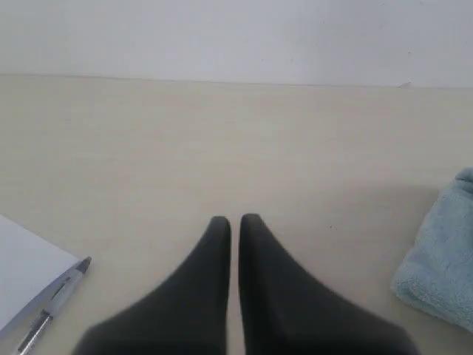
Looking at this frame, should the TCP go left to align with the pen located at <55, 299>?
Yep.

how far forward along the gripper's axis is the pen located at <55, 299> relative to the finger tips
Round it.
The approach depth from the fingertips to the pen located at <55, 299> is about 0.13 m.

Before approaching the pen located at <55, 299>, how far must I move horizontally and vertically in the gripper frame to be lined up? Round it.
The in-plane displacement from the gripper axis to the pen located at <55, 299> amounts to 0.14 m left and 0.13 m down.

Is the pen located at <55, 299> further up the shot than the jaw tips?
Nope.

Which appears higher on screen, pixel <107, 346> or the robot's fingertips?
The robot's fingertips are higher in the image.

